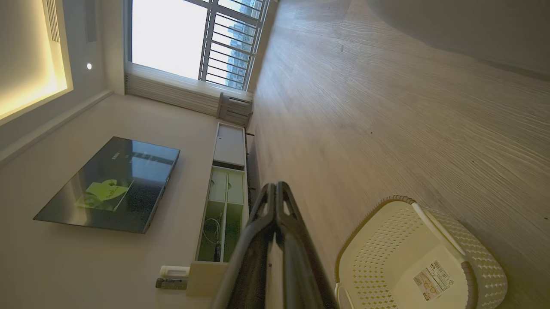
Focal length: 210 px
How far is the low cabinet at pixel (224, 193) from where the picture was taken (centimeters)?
178.3cm, roughly.
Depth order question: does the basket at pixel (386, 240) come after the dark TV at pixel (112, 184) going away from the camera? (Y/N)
N
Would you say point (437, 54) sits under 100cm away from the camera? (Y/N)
Y
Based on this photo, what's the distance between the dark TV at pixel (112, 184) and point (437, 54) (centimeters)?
approx 236.4cm
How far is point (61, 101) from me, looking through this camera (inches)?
Around 108.0in.
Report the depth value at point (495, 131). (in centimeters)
Looks like 39.6cm.
